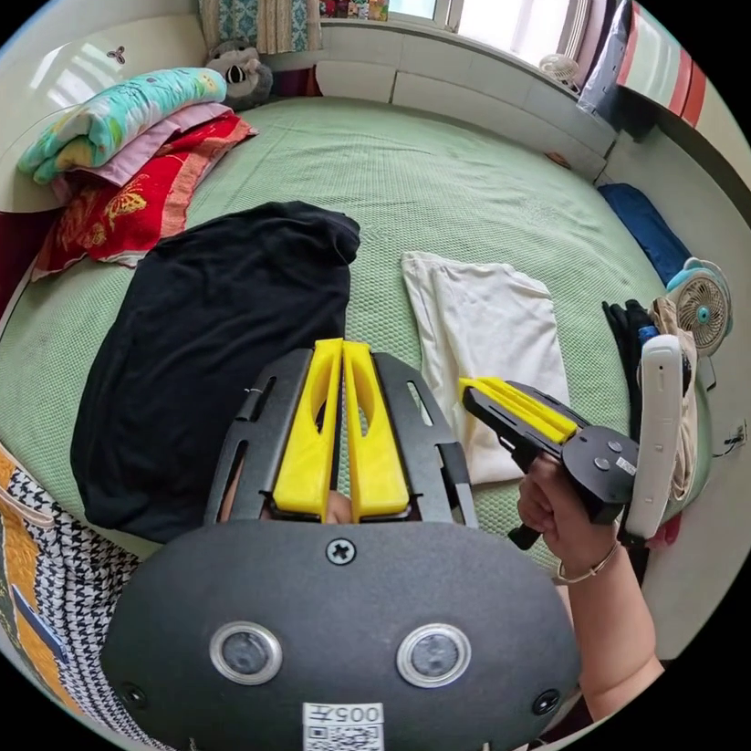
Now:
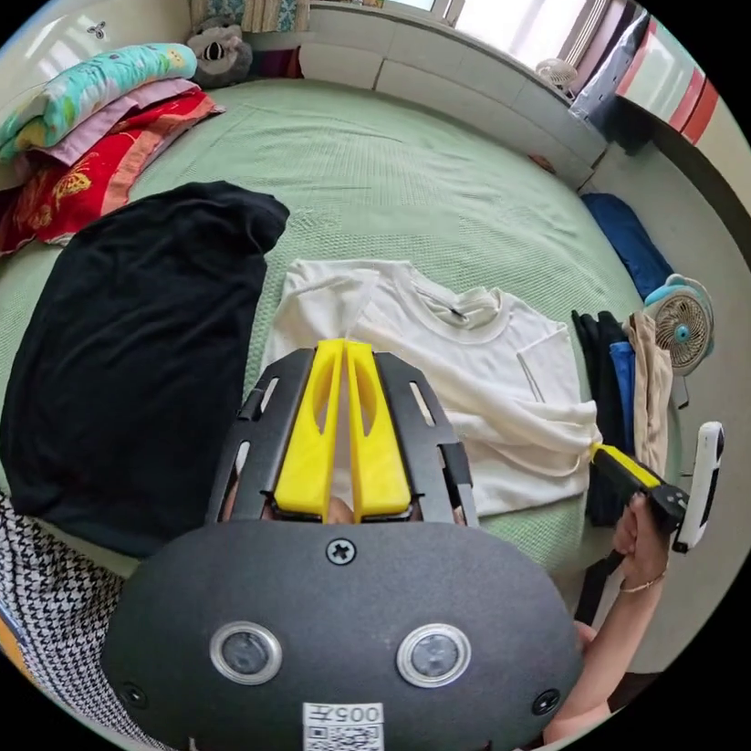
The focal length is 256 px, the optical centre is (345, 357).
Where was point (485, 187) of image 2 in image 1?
[512, 191]
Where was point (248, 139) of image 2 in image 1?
[291, 159]
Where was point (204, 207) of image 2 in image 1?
[289, 225]
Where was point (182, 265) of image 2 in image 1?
[276, 276]
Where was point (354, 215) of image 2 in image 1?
[408, 228]
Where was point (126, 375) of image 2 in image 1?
[232, 377]
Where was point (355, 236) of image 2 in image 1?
[413, 248]
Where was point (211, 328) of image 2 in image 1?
[312, 331]
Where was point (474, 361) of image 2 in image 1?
[526, 352]
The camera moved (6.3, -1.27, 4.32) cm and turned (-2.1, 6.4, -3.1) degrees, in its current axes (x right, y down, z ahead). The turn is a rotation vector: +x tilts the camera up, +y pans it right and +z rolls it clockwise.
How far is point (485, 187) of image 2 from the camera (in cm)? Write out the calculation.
In image 1: (512, 191)
Lens distortion: too large to triangulate
Depth ≈ 55.5 cm
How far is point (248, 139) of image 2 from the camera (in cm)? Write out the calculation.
In image 1: (291, 159)
Lens distortion: too large to triangulate
Depth ≈ 45.2 cm
